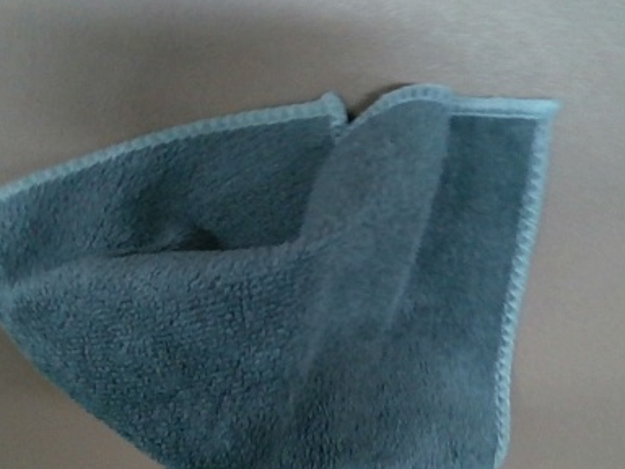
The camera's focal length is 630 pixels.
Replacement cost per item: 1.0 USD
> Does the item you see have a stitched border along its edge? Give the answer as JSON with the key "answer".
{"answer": "yes"}
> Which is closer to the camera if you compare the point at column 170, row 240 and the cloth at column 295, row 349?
The cloth at column 295, row 349
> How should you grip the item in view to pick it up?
Pinch a raised fold and lift
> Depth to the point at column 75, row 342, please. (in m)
0.175 metres
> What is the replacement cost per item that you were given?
1.0 USD
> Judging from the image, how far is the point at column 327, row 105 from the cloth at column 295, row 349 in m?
0.075 metres
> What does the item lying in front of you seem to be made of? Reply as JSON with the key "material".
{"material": "fabric"}
